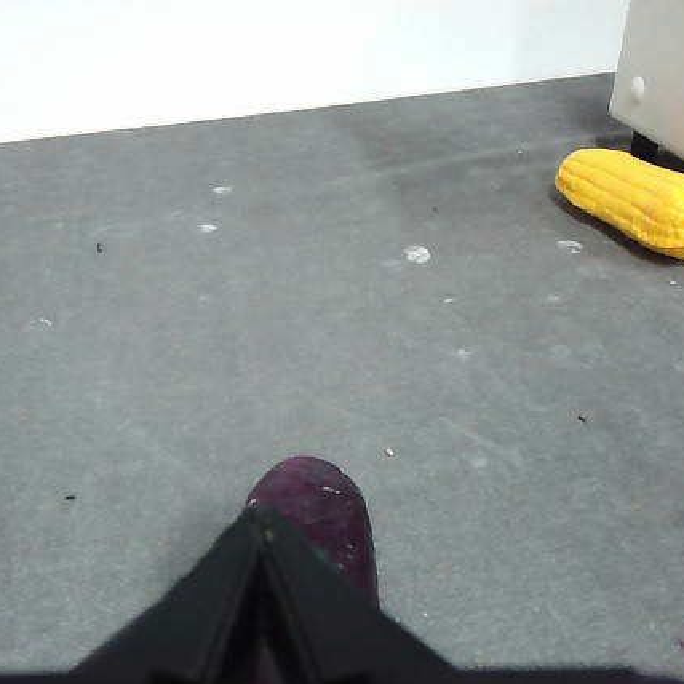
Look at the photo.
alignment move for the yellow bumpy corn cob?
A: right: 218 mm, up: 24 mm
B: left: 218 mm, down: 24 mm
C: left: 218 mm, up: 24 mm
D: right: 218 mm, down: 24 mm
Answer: A
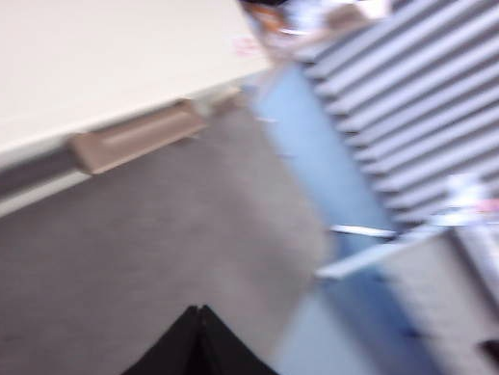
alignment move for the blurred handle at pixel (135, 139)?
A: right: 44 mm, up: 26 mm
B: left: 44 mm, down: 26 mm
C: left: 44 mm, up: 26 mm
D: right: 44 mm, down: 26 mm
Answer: C
